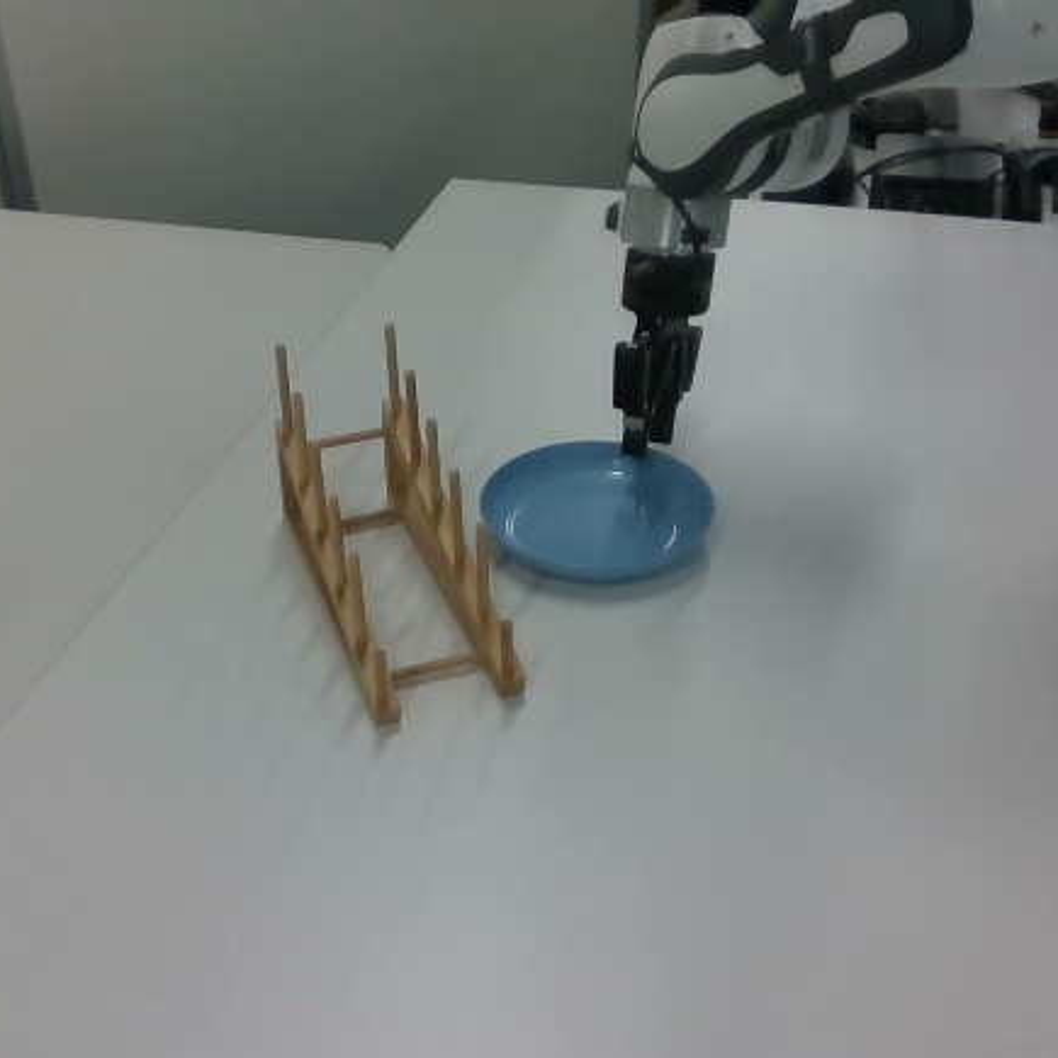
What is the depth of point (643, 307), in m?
1.25
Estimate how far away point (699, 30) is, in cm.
117.0
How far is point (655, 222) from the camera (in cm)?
122.2
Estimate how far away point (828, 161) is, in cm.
115.0
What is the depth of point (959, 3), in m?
0.95
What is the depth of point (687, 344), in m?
1.29
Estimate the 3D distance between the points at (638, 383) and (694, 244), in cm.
12.1
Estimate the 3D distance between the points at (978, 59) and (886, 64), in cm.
5.7
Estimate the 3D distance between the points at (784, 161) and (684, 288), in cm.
15.0
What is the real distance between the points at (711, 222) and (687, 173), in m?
0.14
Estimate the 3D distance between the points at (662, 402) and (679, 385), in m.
0.02
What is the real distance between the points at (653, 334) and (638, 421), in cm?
7.7
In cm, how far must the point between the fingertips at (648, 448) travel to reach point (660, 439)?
2.7
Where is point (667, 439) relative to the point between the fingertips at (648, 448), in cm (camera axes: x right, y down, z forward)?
2.1, -1.0, 1.6
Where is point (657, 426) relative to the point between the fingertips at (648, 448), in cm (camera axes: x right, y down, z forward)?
1.2, -2.1, 1.8
